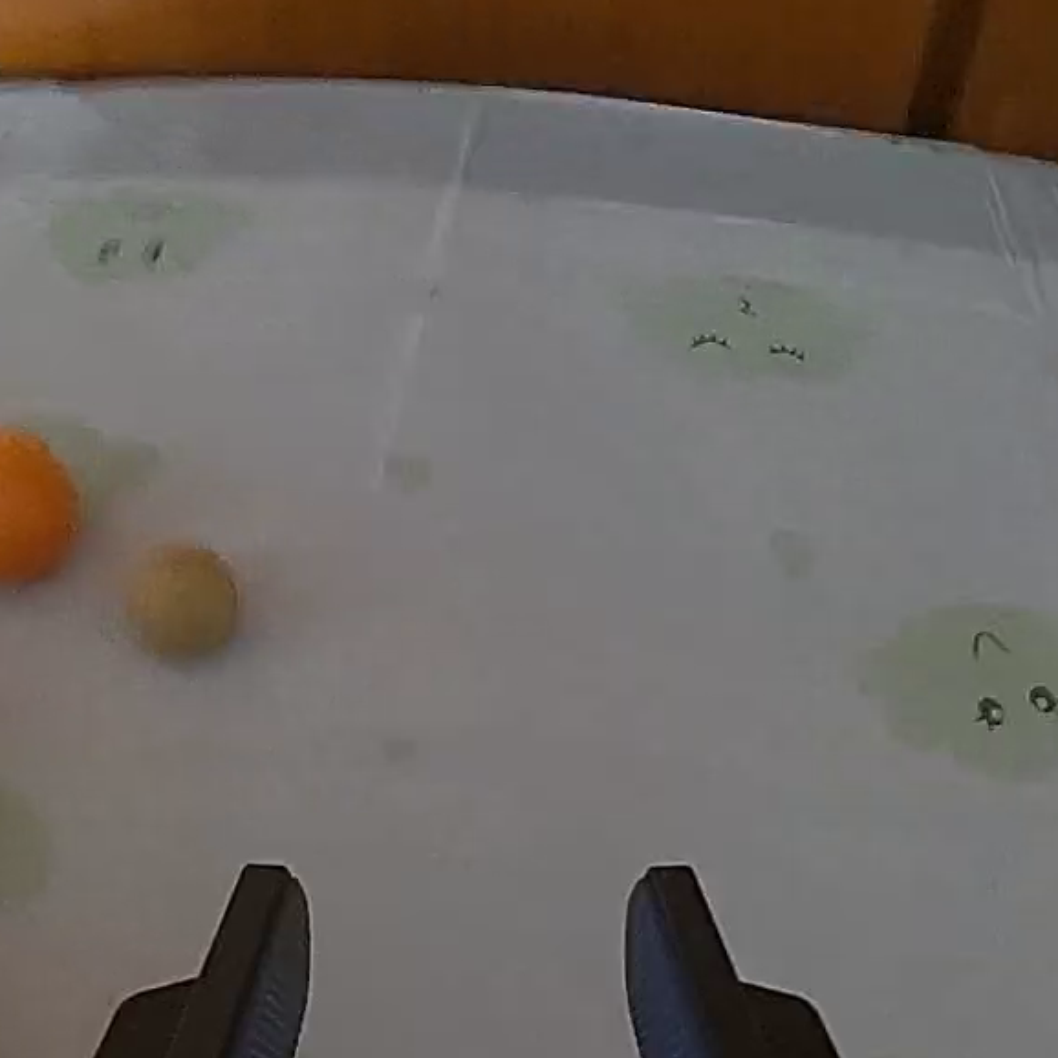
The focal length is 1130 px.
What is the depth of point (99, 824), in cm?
21.3
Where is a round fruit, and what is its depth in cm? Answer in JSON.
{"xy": [6, 513], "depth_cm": 23.0}
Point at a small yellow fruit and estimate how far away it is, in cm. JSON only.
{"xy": [178, 603], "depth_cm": 22.6}
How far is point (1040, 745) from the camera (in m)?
0.221
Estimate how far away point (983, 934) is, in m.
0.198
